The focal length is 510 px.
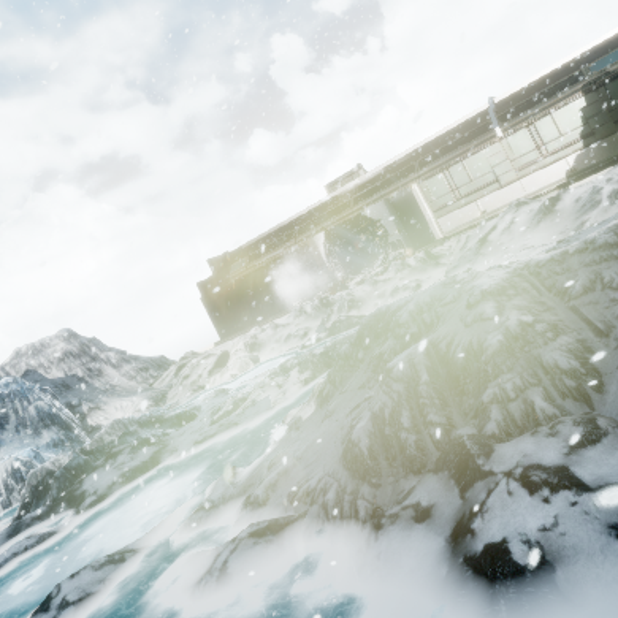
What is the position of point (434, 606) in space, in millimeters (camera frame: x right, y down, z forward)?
(951, 2242, 4073)

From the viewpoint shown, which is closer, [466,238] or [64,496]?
[64,496]

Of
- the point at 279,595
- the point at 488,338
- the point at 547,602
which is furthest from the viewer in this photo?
the point at 488,338

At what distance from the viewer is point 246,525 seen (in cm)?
685

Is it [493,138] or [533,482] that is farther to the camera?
[493,138]

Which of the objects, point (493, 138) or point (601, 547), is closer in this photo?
point (601, 547)

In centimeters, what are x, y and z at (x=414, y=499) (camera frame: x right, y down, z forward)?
(100, 181, 505)

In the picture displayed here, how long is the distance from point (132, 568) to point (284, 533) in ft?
9.08

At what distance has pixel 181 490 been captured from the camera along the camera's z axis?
10412 mm

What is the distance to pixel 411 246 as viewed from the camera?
22.9 meters

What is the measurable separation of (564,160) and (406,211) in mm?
6503

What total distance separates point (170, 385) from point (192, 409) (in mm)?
8403

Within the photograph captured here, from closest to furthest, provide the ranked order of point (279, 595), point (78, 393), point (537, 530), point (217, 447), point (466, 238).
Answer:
1. point (537, 530)
2. point (279, 595)
3. point (217, 447)
4. point (466, 238)
5. point (78, 393)

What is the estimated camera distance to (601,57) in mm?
18604

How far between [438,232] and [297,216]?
9.13 meters

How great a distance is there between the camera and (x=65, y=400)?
24044 millimetres

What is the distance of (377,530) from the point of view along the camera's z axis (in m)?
5.10

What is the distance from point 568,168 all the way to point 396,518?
18.4 metres

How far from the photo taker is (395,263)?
796 inches

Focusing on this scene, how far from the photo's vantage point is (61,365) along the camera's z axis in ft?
86.7

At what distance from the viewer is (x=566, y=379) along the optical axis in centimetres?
494

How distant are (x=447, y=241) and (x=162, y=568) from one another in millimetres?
17942

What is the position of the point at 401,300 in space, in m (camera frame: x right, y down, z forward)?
(1.52, -0.17, 8.44)
